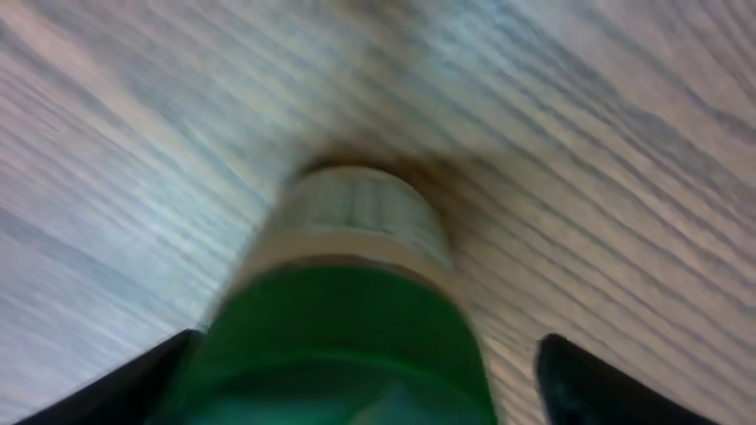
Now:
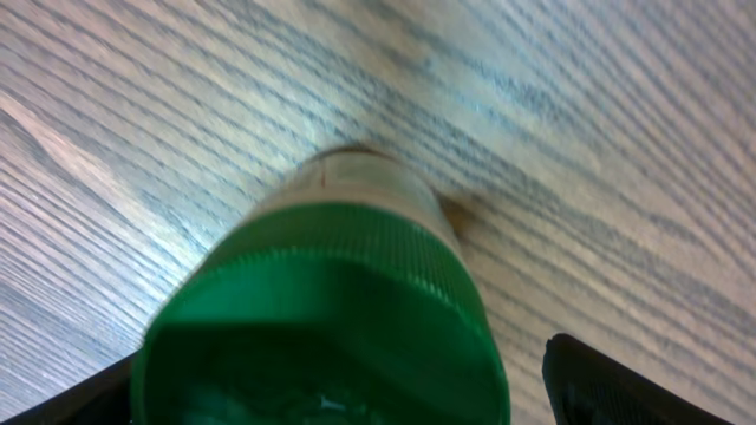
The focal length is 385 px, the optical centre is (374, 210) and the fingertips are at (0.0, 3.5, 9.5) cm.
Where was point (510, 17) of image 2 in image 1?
out of view
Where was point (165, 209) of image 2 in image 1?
[162, 103]
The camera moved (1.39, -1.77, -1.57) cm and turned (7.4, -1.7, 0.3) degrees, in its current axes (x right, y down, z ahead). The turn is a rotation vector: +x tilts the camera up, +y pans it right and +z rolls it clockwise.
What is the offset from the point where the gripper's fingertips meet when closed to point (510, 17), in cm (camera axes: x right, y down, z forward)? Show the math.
In image 1: out of view, so can't triangulate
Estimated depth ≈ 12.0 cm
Right of the camera = (x - centre x) * depth / focal length = (510 - 374) * 12.0 / 385 = 4.2 cm
Down from the camera = (y - centre y) * depth / focal length = (17 - 210) * 12.0 / 385 = -6.0 cm
Offset = (right, down, depth) - fingertips = (4.2, -6.0, 12.0) - (0.0, 3.5, 9.5) = (4.2, -9.5, 2.5) cm
If I closed now, would that point be between the fingertips? no
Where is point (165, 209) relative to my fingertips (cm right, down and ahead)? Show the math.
In image 1: (162, 103)
Lens distortion: small
Without the rotation = (162, 103) rotated by (-7.4, 1.7, -0.3) degrees = (182, 157)
Parallax in y = 157 - 209 = -52 px
Pixels from centre = 157 - 210 = -53 px
Depth = (focal length * move down - pixels from centre * move ahead) / parallax = (385 * (-1.77) - (-53) * (-1.57)) / (-52) = (-681.45 - 83.21) / (-52) = -764.66 / (-52) = 14.7 cm
Right of the camera = (x - centre x) * depth / focal length = (165 - 374) * 14.7 / 385 = -8.0 cm
Down from the camera = (y - centre y) * depth / focal length = (209 - 210) * 14.7 / 385 = 0.0 cm
Offset = (right, down, depth) - fingertips = (-8.0, 0.0, 14.7) - (0.0, 3.5, 9.5) = (-8.0, -3.5, 5.2) cm
If I closed now, would that point be between the fingertips? no
